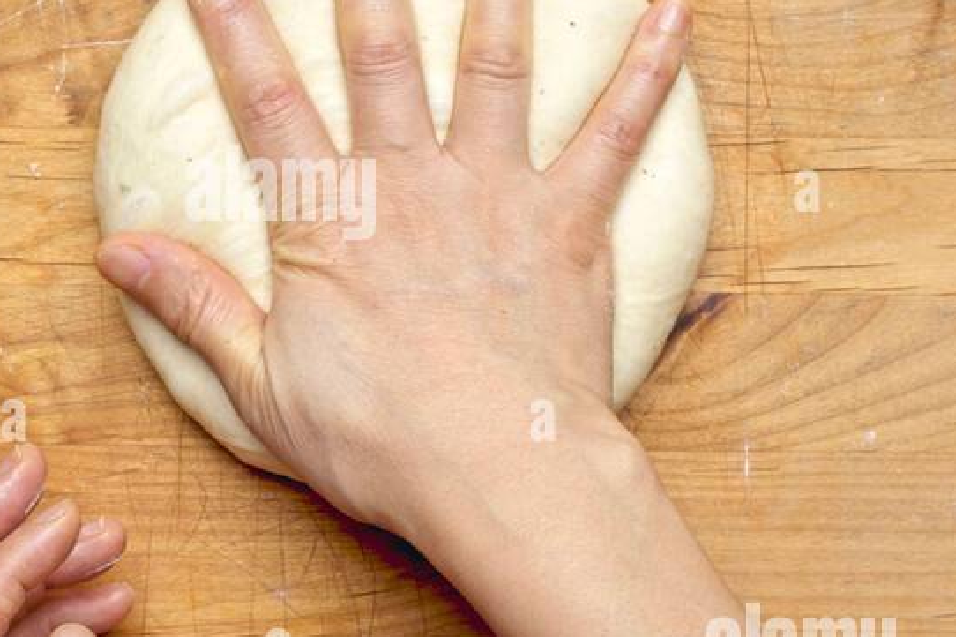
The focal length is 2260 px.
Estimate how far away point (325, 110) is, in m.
0.63
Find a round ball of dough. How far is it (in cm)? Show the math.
Pixel: (304, 13)
Edges: (97, 147), (699, 110)
Size in pixels = sqrt((699 - 97)^2 + (147 - 110)^2) = 603 px
Physical size ≈ 16.8 cm
Depth = focal length * physical size / size in pixels = 2260 * 16.8 / 603 = 63.0 cm
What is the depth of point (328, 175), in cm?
61.7
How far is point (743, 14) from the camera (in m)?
0.67
